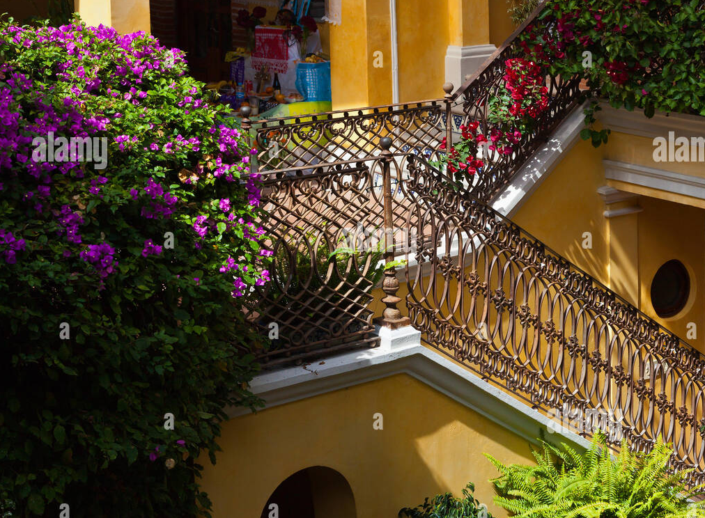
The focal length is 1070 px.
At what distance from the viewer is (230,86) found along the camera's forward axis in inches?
511

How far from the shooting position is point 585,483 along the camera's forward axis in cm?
741

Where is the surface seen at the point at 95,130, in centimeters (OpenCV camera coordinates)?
(-137, -69, 576)

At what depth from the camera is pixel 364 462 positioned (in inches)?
292

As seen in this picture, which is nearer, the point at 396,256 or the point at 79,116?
the point at 79,116

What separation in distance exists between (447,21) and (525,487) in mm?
6050

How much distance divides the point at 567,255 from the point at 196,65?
7.46 metres

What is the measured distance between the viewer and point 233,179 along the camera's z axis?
6311 millimetres

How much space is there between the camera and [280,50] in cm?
1275

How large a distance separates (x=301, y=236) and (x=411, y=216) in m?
1.06

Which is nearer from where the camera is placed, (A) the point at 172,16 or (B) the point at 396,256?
(B) the point at 396,256

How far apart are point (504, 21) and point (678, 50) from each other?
3.84 metres

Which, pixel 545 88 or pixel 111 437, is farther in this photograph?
pixel 545 88

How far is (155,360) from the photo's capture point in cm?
564

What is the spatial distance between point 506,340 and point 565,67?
2969 millimetres

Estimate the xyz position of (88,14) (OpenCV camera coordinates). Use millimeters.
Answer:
(-1916, -1779, 7852)

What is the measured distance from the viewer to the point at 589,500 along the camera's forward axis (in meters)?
7.46

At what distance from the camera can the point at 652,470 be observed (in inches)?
306

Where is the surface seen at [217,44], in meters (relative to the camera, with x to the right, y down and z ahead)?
(-1.95, -3.10, 15.53)

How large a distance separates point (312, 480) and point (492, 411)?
1.40 metres

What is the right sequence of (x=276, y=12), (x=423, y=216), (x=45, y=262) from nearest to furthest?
(x=45, y=262) → (x=423, y=216) → (x=276, y=12)

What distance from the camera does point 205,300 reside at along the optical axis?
19.7 ft

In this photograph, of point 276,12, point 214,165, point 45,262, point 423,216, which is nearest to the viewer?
point 45,262
